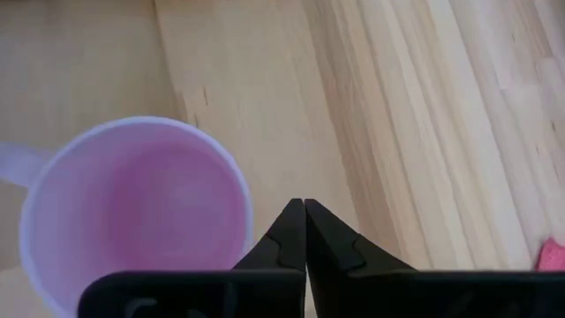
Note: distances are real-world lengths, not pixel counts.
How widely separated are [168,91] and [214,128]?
0.140ft

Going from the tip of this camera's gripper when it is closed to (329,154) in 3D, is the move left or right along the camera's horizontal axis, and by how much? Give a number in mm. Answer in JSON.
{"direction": "right", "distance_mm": 28}

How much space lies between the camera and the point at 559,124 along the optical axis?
268mm

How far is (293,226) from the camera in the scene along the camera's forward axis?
80 mm

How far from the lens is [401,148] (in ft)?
0.78

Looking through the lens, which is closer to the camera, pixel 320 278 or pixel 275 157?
pixel 320 278

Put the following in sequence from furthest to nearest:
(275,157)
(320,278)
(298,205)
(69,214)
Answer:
1. (275,157)
2. (69,214)
3. (298,205)
4. (320,278)

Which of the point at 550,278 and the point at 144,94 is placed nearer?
the point at 550,278

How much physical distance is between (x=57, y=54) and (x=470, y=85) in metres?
0.33

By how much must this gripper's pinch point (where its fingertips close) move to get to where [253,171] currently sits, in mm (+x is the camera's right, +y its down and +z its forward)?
(-30, -11, 104)

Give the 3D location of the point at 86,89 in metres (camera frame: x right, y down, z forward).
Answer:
(-0.136, -0.050, 0.199)

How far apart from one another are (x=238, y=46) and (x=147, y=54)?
2.64 inches

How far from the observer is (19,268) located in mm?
180

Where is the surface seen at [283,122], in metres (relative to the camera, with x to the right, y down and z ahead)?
(0.003, -0.030, 0.221)

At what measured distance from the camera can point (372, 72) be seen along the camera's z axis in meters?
0.24

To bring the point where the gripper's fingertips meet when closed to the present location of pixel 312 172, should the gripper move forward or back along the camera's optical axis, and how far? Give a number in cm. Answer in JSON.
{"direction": "forward", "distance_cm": 11.2}

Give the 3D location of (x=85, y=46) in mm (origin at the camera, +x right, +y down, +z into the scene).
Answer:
(-138, -82, 202)

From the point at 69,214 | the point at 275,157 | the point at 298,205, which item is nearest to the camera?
the point at 298,205

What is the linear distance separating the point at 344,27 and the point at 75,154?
0.706ft

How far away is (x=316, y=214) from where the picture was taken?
0.09 metres

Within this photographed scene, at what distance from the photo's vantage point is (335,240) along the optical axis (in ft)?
0.24

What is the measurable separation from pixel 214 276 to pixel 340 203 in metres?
0.20

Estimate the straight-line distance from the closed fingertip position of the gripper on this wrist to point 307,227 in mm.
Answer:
24

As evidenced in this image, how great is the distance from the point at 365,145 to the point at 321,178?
46mm

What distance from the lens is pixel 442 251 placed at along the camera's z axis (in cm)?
23.2

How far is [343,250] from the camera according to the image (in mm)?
68

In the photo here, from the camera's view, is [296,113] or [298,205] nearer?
[298,205]
